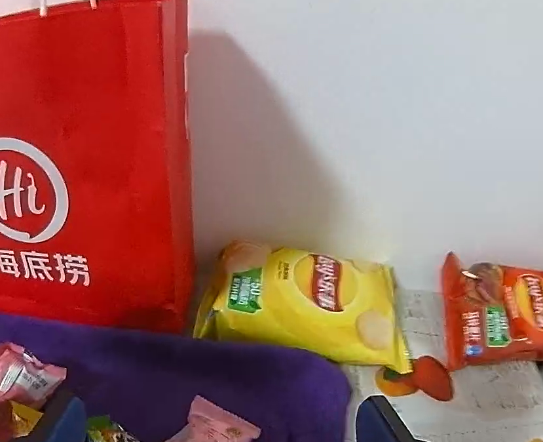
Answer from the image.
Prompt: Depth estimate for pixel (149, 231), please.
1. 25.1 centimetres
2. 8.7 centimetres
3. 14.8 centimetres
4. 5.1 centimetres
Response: 1

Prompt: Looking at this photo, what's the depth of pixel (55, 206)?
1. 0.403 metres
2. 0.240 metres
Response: 2

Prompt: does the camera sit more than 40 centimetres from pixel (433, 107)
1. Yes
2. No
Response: 2

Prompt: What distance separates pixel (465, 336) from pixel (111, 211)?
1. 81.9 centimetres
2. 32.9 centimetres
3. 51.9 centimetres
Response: 2

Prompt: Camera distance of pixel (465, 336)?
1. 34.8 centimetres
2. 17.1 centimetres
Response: 1

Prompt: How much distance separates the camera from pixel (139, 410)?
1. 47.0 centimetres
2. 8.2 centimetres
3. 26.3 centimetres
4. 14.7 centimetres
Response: 3

